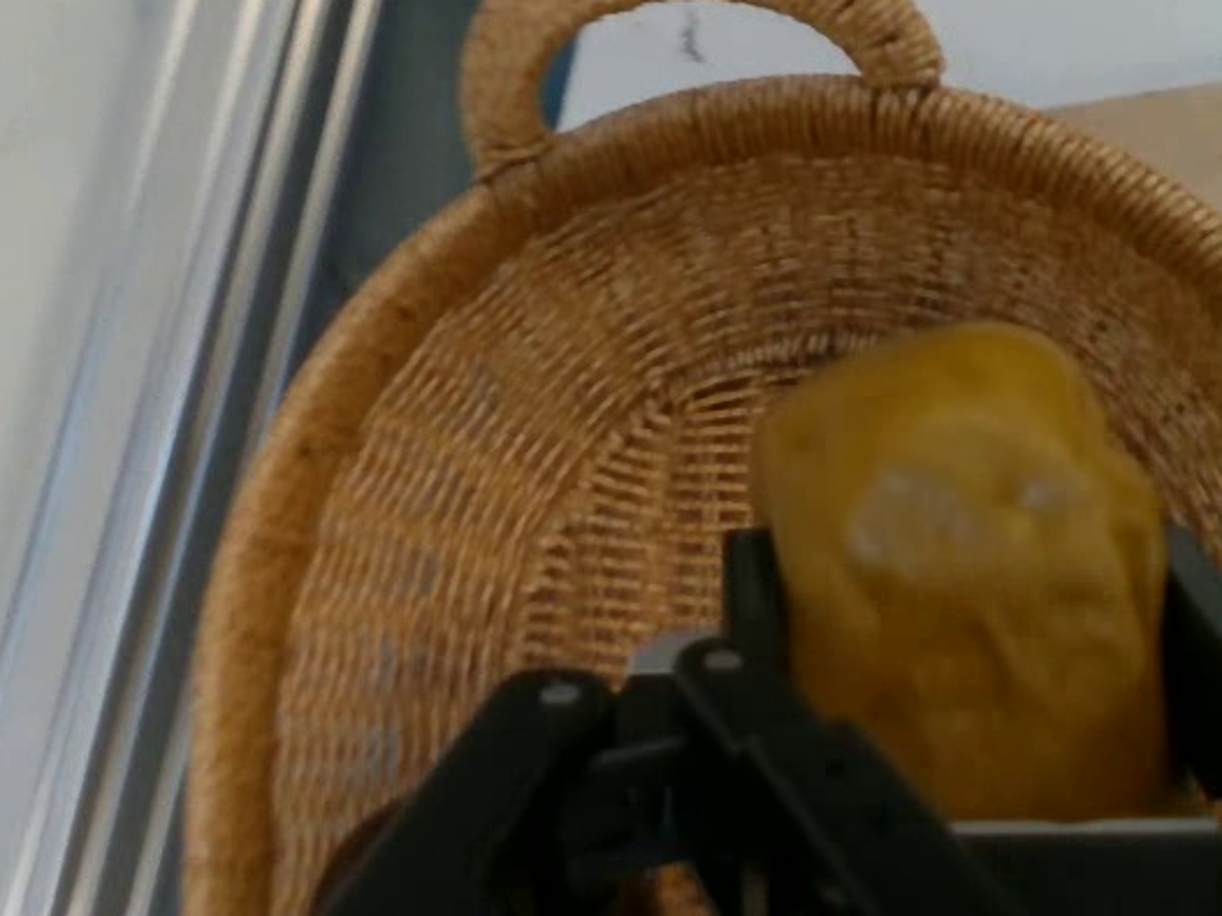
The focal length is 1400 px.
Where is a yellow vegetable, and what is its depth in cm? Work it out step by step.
Position in the image: (949, 499)
Edge pixels: (784, 591), (1165, 560)
Apparent span = √((1165 - 784)² + (591 - 560)²) = 382 px
Actual span ≈ 4.4 cm
Distance from the camera = focal length × actual span / apparent span = 1400 × 4.4 / 382 = 16.1 cm
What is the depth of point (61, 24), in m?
0.454
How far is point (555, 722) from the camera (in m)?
0.127
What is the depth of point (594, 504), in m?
0.377
